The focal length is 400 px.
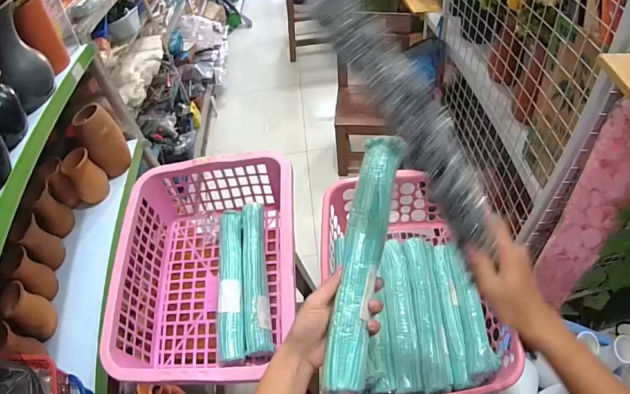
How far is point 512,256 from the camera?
354 millimetres

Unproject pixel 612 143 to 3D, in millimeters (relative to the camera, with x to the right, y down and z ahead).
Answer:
(500, -111, 528)

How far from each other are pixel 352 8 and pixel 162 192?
59.3 cm

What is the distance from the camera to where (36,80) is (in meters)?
0.701

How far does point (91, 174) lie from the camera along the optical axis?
100.6 centimetres

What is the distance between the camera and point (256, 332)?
2.019 ft

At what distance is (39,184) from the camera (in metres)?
0.905

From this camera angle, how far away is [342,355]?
380 millimetres

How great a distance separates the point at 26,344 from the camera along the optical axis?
686 mm

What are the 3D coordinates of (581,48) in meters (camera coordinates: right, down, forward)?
(0.500, -0.308, 0.594)

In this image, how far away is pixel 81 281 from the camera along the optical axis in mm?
901

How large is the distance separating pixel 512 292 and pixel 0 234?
0.778 m

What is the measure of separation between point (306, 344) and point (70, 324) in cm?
75.6

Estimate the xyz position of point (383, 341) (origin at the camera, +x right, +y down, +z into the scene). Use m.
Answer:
(0.118, 0.247, 0.641)

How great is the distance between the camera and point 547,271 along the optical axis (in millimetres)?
769
